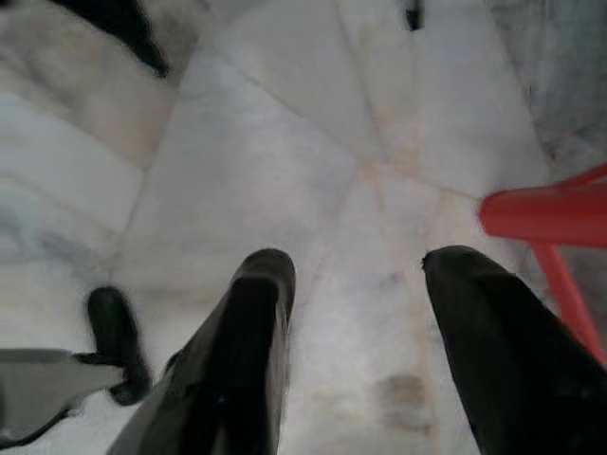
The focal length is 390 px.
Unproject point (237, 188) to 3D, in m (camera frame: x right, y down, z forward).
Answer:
(-0.109, -0.059, 0.635)

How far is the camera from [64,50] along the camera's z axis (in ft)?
2.059

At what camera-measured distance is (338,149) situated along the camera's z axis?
639 millimetres

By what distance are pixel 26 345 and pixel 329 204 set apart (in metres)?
0.561

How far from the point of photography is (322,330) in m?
0.644

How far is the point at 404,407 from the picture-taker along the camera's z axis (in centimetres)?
65.2

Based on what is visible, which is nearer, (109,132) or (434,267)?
(434,267)

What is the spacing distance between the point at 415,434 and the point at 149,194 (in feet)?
2.013

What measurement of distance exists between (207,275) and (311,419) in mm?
304

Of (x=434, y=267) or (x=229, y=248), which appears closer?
(x=434, y=267)

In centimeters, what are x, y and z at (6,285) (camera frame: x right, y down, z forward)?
(-49.7, 10.5, 63.2)

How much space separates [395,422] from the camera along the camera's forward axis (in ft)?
2.142

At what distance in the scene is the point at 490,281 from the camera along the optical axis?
75mm

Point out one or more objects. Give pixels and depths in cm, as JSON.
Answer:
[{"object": "marble floor", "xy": [285, 143], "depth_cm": 63.6}]

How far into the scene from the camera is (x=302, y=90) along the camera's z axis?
0.635 metres

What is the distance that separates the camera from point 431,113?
0.643m

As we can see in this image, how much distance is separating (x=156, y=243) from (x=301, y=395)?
356 millimetres
